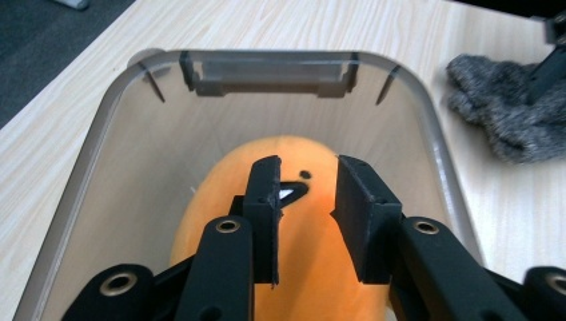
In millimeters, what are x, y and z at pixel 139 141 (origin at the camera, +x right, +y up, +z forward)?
(-82, 11, 165)

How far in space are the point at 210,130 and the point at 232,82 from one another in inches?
2.01

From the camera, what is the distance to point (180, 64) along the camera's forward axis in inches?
6.34

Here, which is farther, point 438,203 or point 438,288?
point 438,203

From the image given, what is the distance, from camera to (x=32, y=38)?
4.399ft

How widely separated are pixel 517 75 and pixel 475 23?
0.428ft

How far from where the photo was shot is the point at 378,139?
17.9cm

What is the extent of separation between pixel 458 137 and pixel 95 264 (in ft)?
1.02

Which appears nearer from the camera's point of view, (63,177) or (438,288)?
(438,288)

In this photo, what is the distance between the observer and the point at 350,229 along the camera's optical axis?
0.295ft

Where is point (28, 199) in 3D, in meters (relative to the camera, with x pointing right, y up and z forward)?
(-0.226, -0.035, 0.255)

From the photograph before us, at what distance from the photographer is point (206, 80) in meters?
0.17

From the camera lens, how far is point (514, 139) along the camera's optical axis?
23.4 centimetres

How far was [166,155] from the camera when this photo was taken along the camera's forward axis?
0.20 m

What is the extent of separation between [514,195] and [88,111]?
1.379 feet

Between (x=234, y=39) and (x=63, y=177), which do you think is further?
(x=234, y=39)

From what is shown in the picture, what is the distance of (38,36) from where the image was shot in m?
1.34
